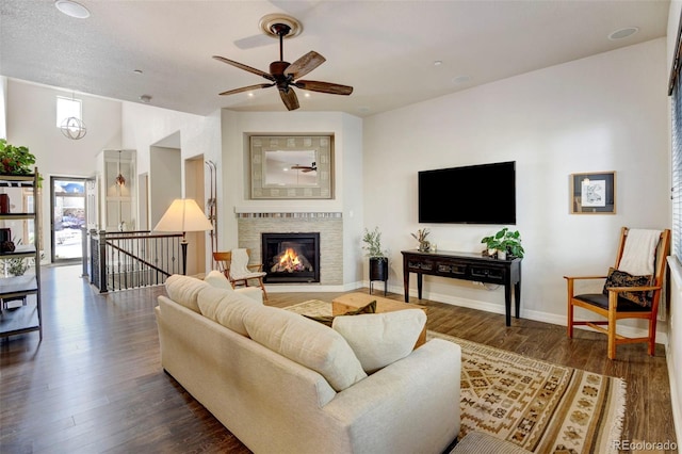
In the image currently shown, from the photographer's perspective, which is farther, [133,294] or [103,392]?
[133,294]

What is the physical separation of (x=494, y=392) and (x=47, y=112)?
1231 centimetres

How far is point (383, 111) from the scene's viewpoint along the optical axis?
223 inches

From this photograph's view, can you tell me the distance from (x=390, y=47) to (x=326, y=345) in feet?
10.3

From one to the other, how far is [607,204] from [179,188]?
358 inches

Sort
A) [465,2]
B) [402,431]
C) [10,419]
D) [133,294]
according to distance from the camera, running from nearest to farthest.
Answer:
[402,431], [10,419], [465,2], [133,294]

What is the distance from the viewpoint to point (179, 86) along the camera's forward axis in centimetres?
452

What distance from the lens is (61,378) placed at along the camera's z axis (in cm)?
273

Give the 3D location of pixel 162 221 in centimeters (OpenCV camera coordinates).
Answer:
(-178, -6, 334)

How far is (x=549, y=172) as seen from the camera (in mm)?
3986

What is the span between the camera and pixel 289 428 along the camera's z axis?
1.51m

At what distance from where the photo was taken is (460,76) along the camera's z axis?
421 cm

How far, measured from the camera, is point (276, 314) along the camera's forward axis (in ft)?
5.74

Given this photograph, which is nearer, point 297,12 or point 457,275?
point 297,12

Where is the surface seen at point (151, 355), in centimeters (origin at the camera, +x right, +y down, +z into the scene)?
(-178, 121, 317)

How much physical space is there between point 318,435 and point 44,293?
6.57 metres

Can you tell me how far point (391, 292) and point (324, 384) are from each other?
172 inches

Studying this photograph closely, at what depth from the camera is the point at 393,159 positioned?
562cm

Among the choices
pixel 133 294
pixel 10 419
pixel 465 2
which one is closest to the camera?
pixel 10 419

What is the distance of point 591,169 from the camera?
3.67m

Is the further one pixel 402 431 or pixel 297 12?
pixel 297 12

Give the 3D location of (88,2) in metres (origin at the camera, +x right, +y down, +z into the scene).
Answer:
(-1.99, -1.77, 2.65)

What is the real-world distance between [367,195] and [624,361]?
4.10m
